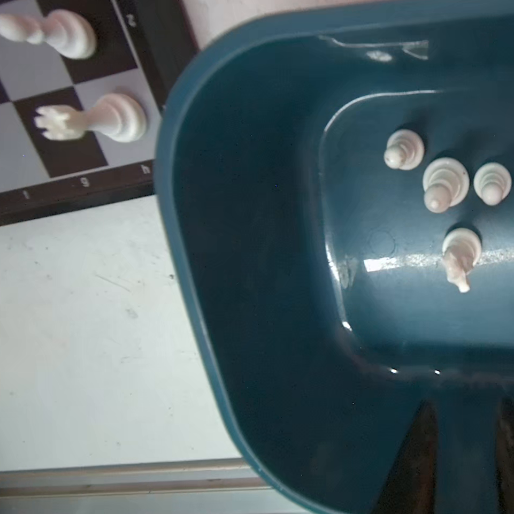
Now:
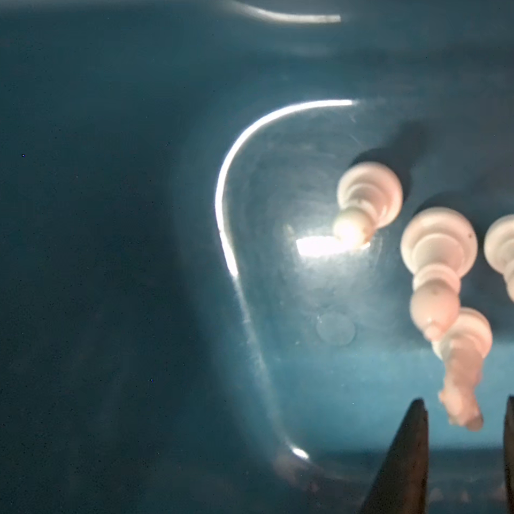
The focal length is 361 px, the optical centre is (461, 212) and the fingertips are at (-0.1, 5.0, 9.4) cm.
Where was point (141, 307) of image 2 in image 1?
[280, 206]
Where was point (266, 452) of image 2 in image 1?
[332, 327]
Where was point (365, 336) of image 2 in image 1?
[399, 250]
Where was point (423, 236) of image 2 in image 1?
[435, 171]
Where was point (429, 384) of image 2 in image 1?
[439, 288]
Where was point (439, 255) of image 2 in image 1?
[443, 180]
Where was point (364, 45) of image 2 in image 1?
[405, 59]
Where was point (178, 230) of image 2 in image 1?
[299, 169]
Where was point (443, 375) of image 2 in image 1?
[445, 269]
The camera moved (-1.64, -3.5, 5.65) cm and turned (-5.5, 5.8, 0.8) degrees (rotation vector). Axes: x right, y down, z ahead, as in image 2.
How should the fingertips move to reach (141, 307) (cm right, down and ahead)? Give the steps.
Same point in image 1: (280, 206)
Lens distortion: small
Without the rotation = (280, 206) rotated by (5.5, -5.8, -0.8) degrees = (230, 173)
Parallax in y = 173 - 307 = -134 px
Pixels from centre = 173 - 212 = -39 px
Depth = (focal length * move down - pixels from centre * move ahead) / parallax = (361 * (-3.5) - (-39) * 5.65) / (-134) = (-1263.5 - (-220.35)) / (-134) = -1043.15 / (-134) = 7.8 cm
Right of the camera = (x - centre x) * depth / focal length = (141 - 461) * 7.8 / 361 = -6.9 cm
Down from the camera = (y - centre y) * depth / focal length = (307 - 212) * 7.8 / 361 = 2.1 cm
Offset = (right, down, depth) - fingertips = (-6.9, 2.1, 7.8) - (-0.1, 5.0, 9.4) = (-6.8, -2.9, -1.6) cm
If I closed now, would that point be between the fingertips? no
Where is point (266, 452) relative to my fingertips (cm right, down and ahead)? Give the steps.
Same point in image 1: (332, 327)
Lens distortion: small
Without the rotation = (332, 327) rotated by (5.5, -5.8, -0.8) degrees = (295, 296)
Parallax in y = 296 - 452 = -156 px
Pixels from centre = 296 - 212 = 84 px
Depth = (focal length * move down - pixels from centre * move ahead) / parallax = (361 * (-3.5) - 84 * 5.65) / (-156) = (-1263.5 - 474.6) / (-156) = -1738.1 / (-156) = 11.1 cm
Right of the camera: about -5.9 cm
Down from the camera: about 6.9 cm
Offset = (right, down, depth) - fingertips = (-5.9, 6.9, 11.1) - (-0.1, 5.0, 9.4) = (-5.8, 1.9, 1.7) cm
If I closed now, would that point be between the fingertips? no
